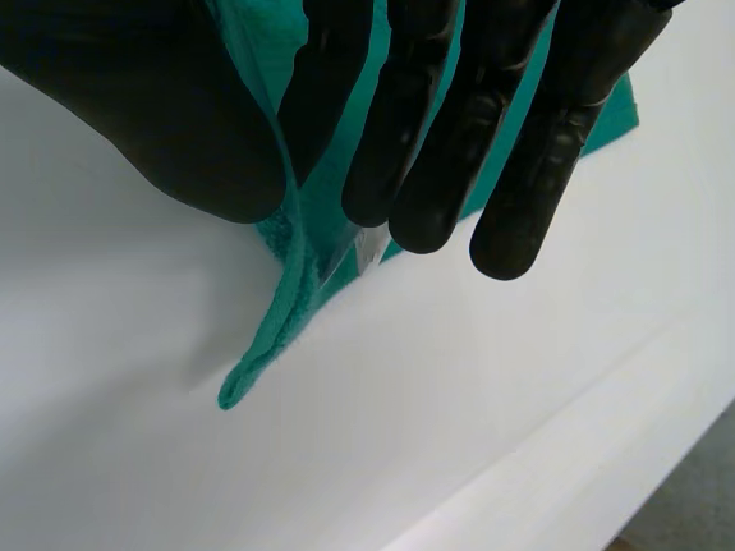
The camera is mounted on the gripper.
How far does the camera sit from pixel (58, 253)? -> Along the camera's viewing axis, pixel (58, 253) is 16.2cm out.
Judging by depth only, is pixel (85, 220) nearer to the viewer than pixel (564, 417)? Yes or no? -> yes
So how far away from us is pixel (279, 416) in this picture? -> Measured from the camera, pixel (279, 416) is 21.5cm away.
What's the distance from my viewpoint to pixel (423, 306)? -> The camera is separated from pixel (423, 306) by 26.4cm.
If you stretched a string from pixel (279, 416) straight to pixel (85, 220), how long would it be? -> A straight line from pixel (279, 416) to pixel (85, 220) would be 10.9cm long.
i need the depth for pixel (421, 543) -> The camera depth at pixel (421, 543) is 27.1cm.
